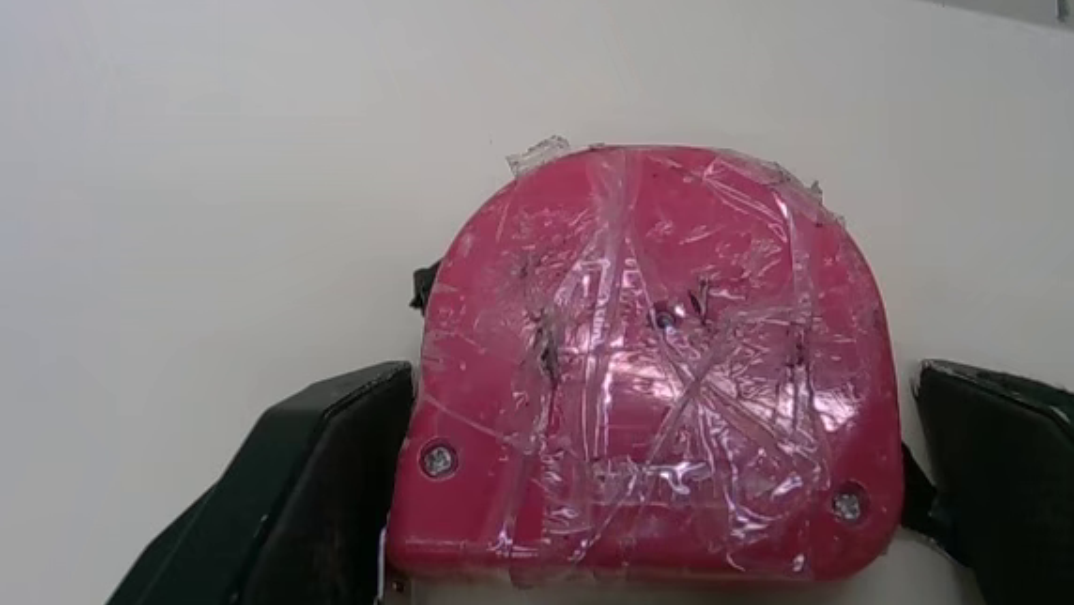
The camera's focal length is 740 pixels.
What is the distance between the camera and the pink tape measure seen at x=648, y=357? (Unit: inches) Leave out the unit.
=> 3.2
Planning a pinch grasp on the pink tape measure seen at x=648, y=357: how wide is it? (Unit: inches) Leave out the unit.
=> 2.1
